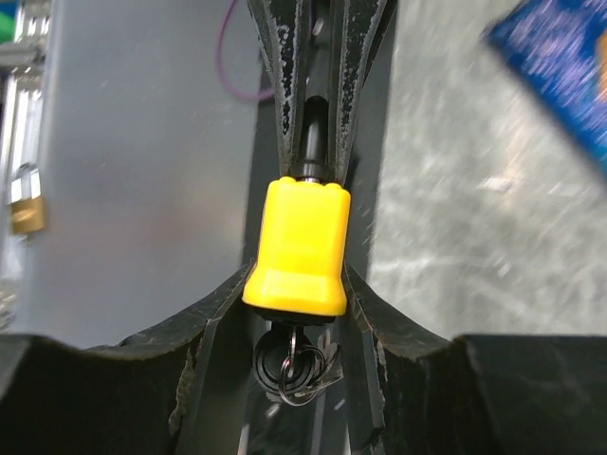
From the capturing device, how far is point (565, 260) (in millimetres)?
352

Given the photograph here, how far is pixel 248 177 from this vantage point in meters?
0.46

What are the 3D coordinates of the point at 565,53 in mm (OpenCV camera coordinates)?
(234, -158, 337)

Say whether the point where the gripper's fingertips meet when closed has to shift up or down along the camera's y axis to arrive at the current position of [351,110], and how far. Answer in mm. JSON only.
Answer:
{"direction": "up", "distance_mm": 48}

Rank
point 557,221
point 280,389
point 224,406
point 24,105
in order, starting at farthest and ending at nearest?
point 24,105 → point 557,221 → point 280,389 → point 224,406

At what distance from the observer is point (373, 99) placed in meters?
0.42

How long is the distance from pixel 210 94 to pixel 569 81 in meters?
0.40

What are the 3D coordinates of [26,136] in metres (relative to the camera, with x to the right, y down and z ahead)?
(-0.452, -0.142, 0.586)

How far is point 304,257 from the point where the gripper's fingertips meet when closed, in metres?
0.04

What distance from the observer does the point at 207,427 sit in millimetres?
77

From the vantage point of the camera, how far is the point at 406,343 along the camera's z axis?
0.07 m

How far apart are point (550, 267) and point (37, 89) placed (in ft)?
2.46

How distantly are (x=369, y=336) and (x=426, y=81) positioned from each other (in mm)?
388

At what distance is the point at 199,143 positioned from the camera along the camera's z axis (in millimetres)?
482

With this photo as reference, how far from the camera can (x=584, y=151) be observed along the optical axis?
1.151 feet

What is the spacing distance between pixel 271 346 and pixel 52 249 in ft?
1.90

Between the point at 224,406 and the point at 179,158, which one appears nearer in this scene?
the point at 224,406

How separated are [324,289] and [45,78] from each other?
26.89 inches

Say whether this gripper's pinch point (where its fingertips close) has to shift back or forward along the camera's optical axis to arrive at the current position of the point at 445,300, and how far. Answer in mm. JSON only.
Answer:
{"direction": "forward", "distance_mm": 235}

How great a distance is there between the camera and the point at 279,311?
108 mm

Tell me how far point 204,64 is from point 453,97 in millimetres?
315

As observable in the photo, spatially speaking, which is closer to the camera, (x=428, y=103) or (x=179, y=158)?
(x=428, y=103)

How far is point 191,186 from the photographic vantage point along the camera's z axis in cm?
48.3

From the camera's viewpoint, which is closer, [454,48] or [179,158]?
[454,48]

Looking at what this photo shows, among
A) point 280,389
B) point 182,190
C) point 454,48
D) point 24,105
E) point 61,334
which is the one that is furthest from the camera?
point 24,105

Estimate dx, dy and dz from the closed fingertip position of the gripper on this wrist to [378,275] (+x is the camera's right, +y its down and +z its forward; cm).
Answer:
(8.0, 3.6, 25.7)

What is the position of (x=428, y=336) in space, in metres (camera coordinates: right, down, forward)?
(0.025, 0.023, 0.078)
